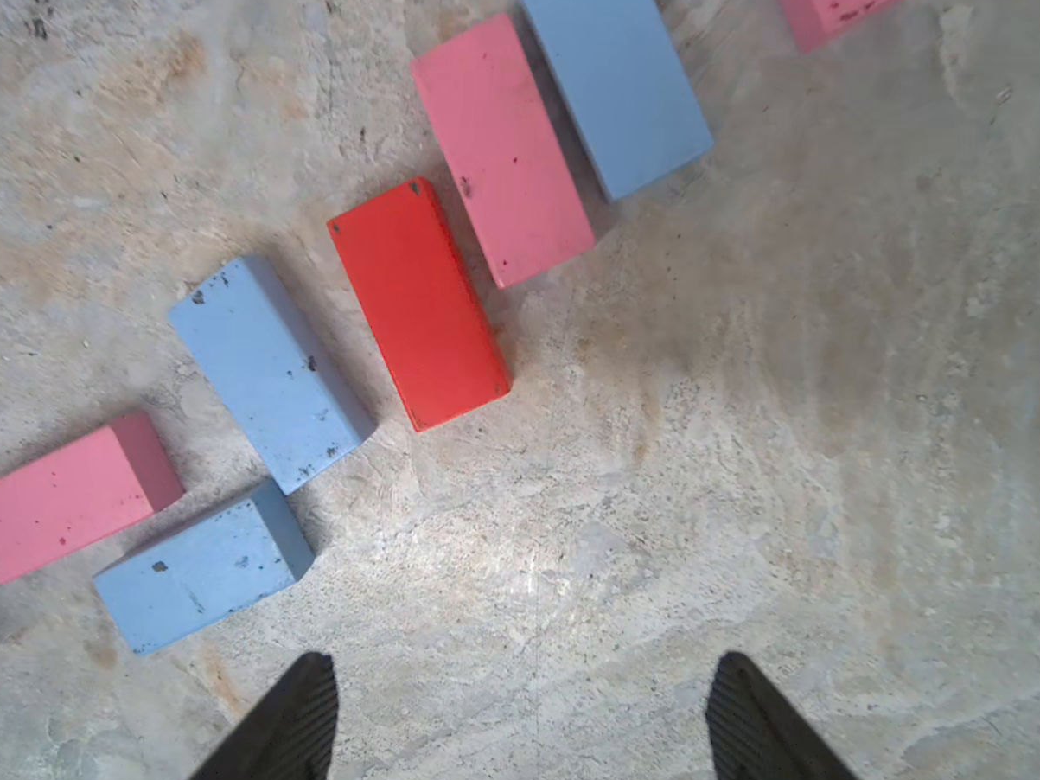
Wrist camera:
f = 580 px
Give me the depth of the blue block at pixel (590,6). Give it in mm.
about 146 mm
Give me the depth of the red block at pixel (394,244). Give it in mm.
about 160 mm
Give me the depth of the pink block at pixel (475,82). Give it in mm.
about 151 mm
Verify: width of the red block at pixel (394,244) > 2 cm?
yes
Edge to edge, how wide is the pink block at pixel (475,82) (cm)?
about 2.8 cm
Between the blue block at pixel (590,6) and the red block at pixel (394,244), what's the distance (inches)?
about 3.0 in
